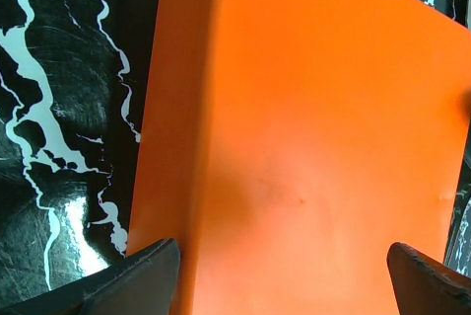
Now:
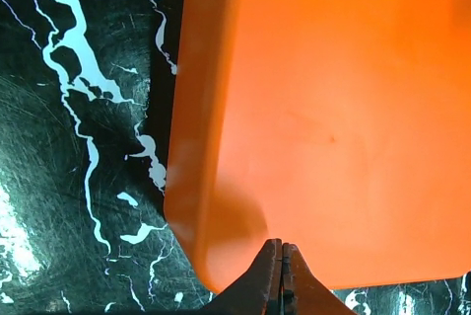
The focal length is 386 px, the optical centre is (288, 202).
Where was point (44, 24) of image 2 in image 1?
[9, 99]
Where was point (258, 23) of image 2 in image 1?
[241, 112]
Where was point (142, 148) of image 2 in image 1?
[105, 215]
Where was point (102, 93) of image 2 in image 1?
[67, 164]
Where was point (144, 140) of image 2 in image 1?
[107, 207]
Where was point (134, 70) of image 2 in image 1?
[99, 140]
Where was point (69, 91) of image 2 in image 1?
[32, 164]
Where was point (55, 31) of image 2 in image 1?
[20, 105]
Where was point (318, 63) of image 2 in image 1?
[288, 142]
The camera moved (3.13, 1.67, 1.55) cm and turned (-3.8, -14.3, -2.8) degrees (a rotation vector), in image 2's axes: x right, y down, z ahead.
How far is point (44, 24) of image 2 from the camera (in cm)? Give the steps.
Match in image 1: (9, 99)
Lens distortion: small
Corrected for the turn = (9, 99) rotated by (3.8, 14.3, 2.8) degrees = (137, 76)
Disparity in x = 137 - 44 = 93 px
Pixels from centre = 137 - 288 = -151 px
Depth = (focal length * move right - pixels from centre * move ahead) / disparity = (386 * 3.13 - (-151) * 1.55) / 93 = (1208.18 - (-234.05)) / 93 = 1442.23 / 93 = 15.5 cm
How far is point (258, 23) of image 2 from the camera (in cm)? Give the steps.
Match in image 1: (241, 112)
Lens distortion: small
Corrected for the turn = (241, 112) rotated by (3.8, 14.3, 2.8) degrees = (343, 84)
Disparity in x = 343 - 258 = 85 px
Pixels from centre = 343 - 288 = 55 px
Depth = (focal length * move right - pixels from centre * move ahead) / disparity = (386 * 3.13 - 55 * 1.55) / 85 = (1208.18 - 85.25) / 85 = 1122.93 / 85 = 13.2 cm
